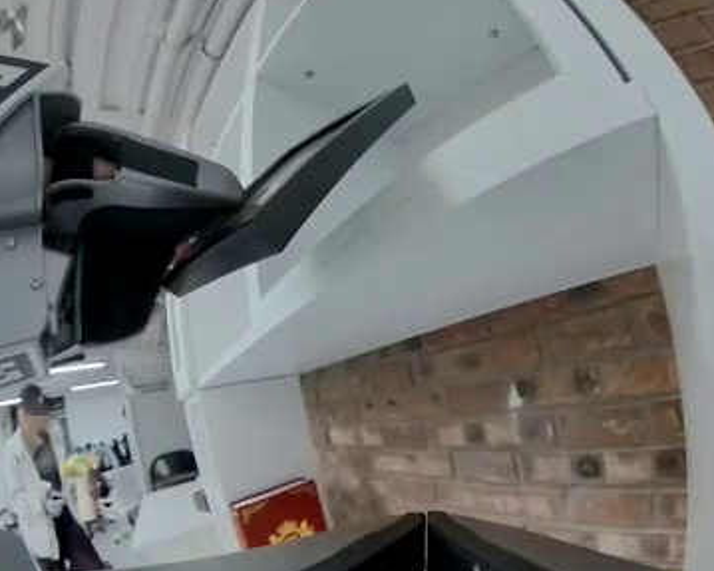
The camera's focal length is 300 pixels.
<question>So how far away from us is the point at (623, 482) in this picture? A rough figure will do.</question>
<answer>Its depth is about 0.22 metres.</answer>
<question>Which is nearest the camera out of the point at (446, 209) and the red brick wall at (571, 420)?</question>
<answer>That would be the point at (446, 209).</answer>
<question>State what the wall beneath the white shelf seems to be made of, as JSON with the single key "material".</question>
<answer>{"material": "brick"}</answer>
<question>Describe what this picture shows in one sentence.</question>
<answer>A robot gripper holds a flat, dark, thick-edged object up by white built-in shelving set against a brick wall, with a red book below and a person in a cap in the room behind.</answer>
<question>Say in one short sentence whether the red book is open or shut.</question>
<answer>The red book is shut.</answer>
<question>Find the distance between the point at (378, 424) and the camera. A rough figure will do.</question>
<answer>Depth: 0.58 metres.</answer>
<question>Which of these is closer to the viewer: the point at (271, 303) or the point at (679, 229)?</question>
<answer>It looks like the point at (679, 229) is nearer.</answer>
